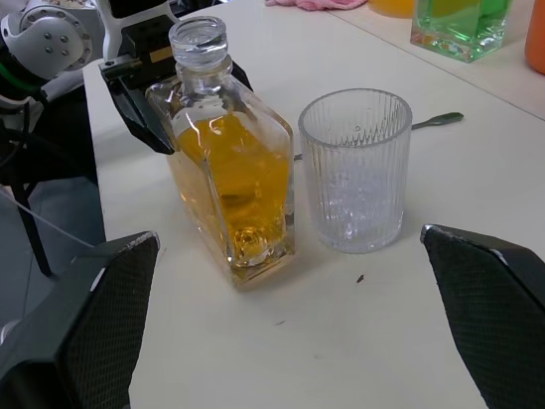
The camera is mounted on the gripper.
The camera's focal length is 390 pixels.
Give me the range from the camera to pixel (35, 69). No need to be exact.
31 centimeters.
Compare pixel (540, 95) with pixel (429, 39): which one is closer to the camera?
Pixel (540, 95) is closest.
Estimate how far pixel (280, 262) lies from pixel (540, 95) in the physical scene. No need to be exact.
Somewhere around 31 centimeters.
Estimate how far from the lens pixel (251, 286) is. No need to be exact.
Close to 27 centimeters.
Does the camera see pixel (526, 91) at a greater distance than pixel (280, 262)? Answer yes or no.
Yes.
What's the distance between pixel (251, 286) and pixel (35, 69)? No need to be exact.
Somewhere around 25 centimeters.
